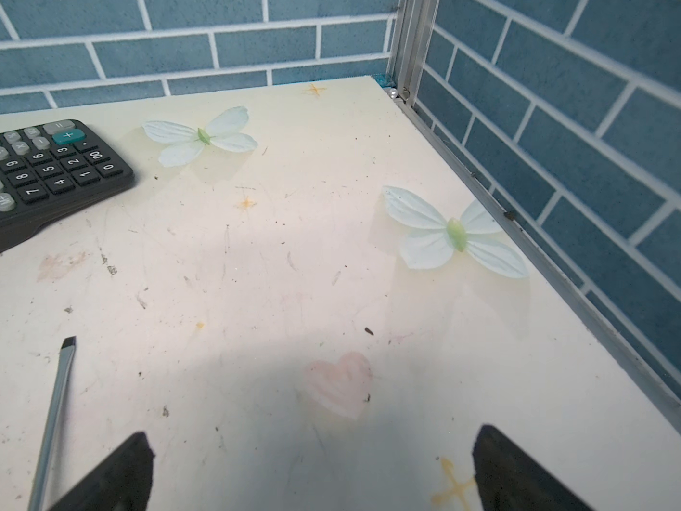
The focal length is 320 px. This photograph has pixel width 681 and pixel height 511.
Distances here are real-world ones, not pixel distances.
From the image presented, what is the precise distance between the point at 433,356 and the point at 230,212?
0.557 feet

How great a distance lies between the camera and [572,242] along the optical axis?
0.290 metres

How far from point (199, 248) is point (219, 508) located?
0.471 ft

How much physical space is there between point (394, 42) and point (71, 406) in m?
0.473

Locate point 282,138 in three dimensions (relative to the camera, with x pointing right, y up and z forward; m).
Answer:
(-0.058, 0.106, 0.314)

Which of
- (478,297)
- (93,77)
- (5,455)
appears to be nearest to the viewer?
(5,455)

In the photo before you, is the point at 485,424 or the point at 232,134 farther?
the point at 232,134

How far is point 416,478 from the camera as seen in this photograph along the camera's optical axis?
0.151 metres

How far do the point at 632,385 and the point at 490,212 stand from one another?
141 millimetres

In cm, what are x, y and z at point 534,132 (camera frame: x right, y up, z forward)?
(16.6, 10.0, 30.4)

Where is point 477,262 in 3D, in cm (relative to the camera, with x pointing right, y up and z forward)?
(9.4, -0.5, 23.9)

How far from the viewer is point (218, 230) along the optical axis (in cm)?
23.2

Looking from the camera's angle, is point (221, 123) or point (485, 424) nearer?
point (485, 424)

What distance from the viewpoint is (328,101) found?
1.209 feet

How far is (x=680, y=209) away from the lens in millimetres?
221

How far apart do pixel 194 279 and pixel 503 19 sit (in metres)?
0.338

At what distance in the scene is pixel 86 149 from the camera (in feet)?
0.821

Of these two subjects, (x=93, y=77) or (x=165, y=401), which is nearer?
(x=165, y=401)

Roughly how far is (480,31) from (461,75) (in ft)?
0.135

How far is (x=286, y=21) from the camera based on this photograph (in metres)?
0.373

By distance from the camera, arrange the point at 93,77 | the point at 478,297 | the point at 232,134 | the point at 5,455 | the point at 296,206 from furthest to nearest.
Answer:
the point at 93,77
the point at 232,134
the point at 296,206
the point at 478,297
the point at 5,455

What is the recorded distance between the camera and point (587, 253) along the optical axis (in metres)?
0.279

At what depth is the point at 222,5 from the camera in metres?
0.340
